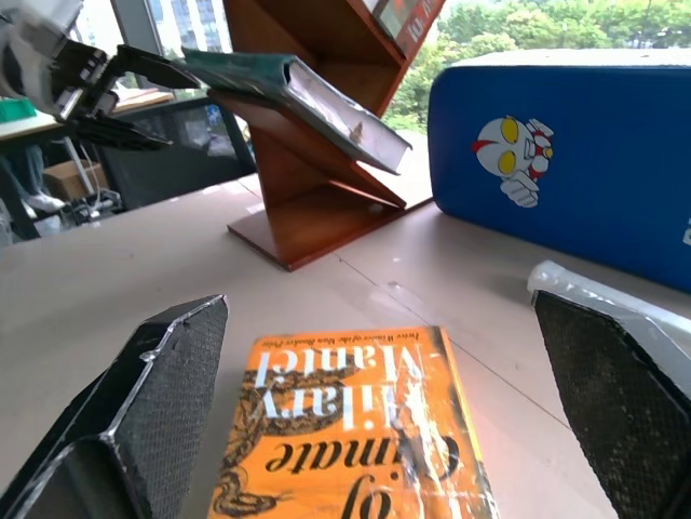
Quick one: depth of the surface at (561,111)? 38.3 cm
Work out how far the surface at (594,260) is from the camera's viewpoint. 40.6 cm
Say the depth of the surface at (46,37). 38.2 cm
